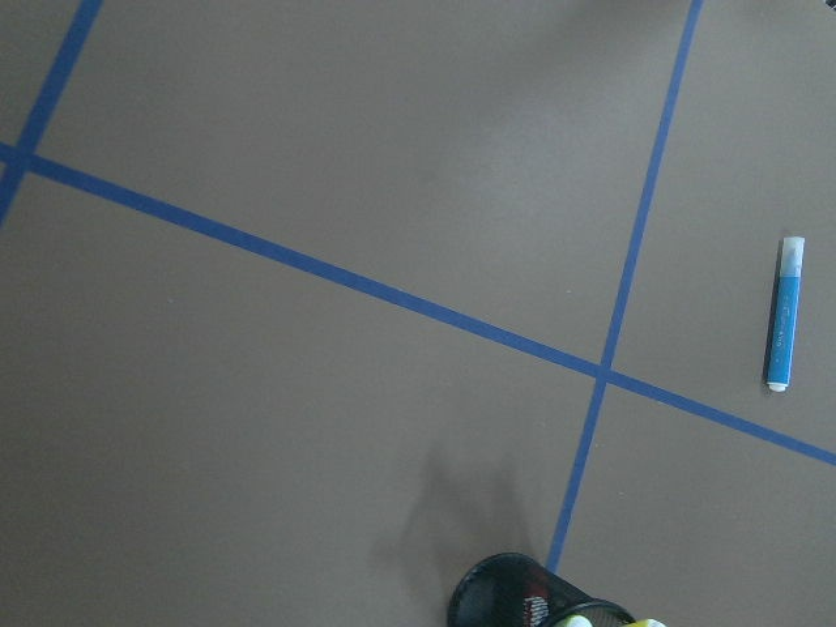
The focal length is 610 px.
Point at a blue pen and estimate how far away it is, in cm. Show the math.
Location: (793, 244)
Edges: (776, 391), (794, 237)
Size in the image = √((794 − 776)² + (391 − 237)²) = 155 px
Actual size ≈ 13.5 cm
Distance from the camera = focal length × actual size ÷ size in the image = 610 × 13.5 ÷ 155 = 53.1 cm
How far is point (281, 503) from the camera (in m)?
0.370
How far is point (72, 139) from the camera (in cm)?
33.9
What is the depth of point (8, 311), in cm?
32.4
